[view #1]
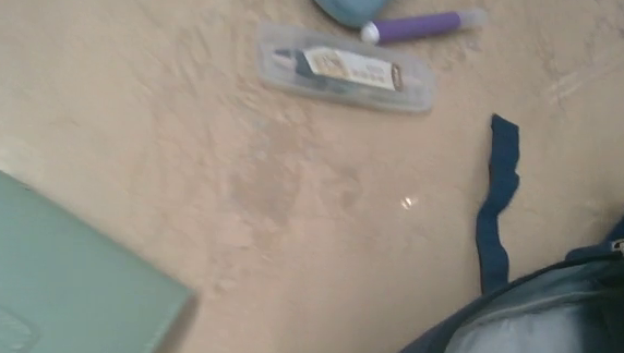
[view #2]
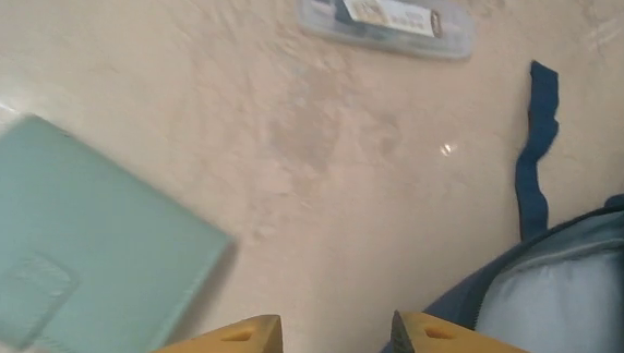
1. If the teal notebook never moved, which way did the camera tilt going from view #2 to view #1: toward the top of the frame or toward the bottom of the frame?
toward the top of the frame
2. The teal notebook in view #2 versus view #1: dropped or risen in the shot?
risen
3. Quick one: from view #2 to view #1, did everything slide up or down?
down
